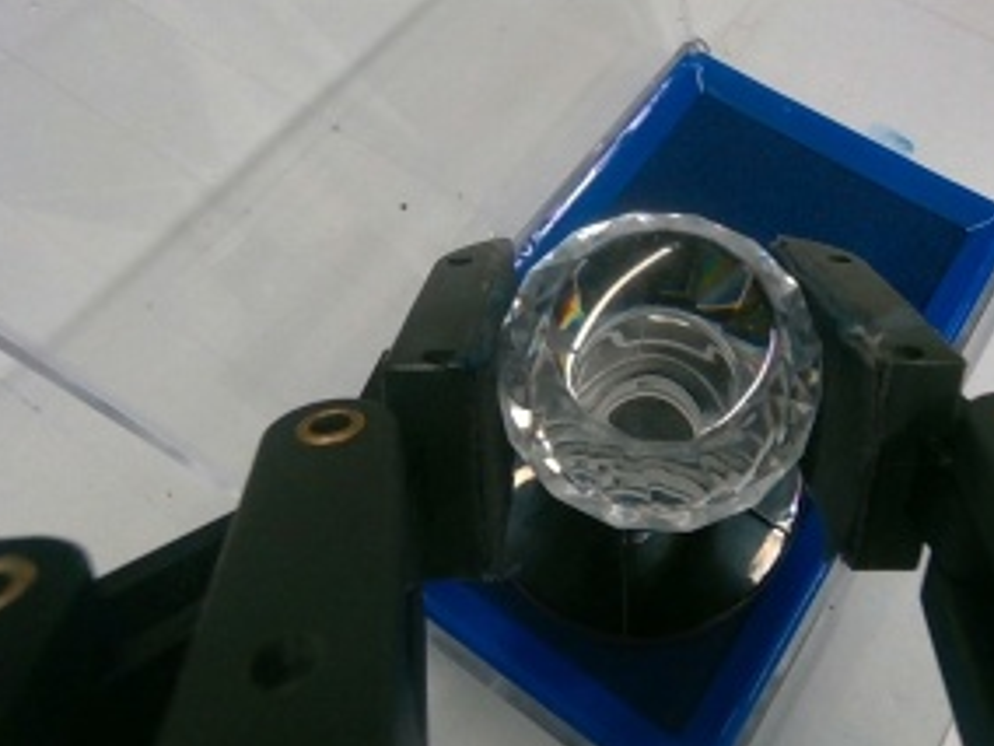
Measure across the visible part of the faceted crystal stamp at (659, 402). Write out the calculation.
Physical size ≈ 4.0 cm
Edge pixels: (659, 215), (659, 530)
Size in pixels = 530 - 215 = 315 px
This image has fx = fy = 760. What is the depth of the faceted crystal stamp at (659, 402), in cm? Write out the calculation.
Depth = focal length · physical size / size in pixels = 760 · 4.0 / 315 = 9.7 cm
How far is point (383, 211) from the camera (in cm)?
17.8
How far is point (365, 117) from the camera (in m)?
0.19
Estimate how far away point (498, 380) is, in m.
0.09
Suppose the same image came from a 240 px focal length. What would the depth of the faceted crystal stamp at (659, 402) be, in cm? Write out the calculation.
Depth = focal length · physical size / size in pixels = 240 · 4.0 / 315 = 3.0 cm
